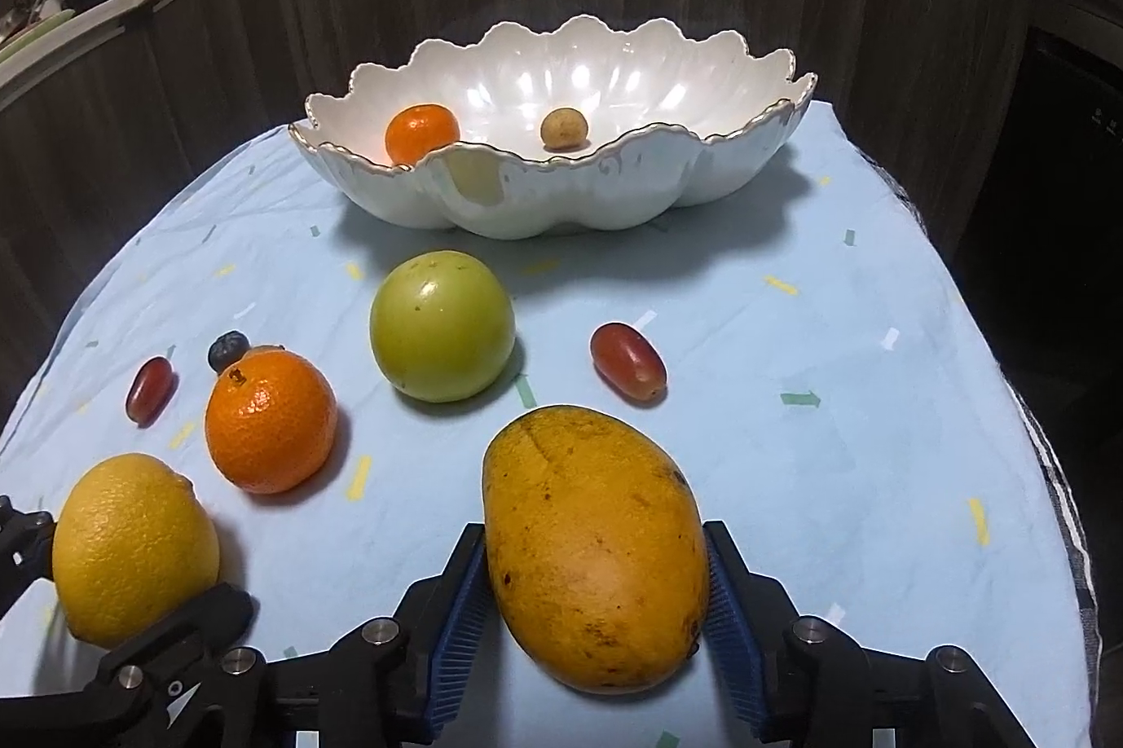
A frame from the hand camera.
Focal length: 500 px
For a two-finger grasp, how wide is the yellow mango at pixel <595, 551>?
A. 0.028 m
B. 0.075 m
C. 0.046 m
C
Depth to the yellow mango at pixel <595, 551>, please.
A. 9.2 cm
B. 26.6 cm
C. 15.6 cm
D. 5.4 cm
A
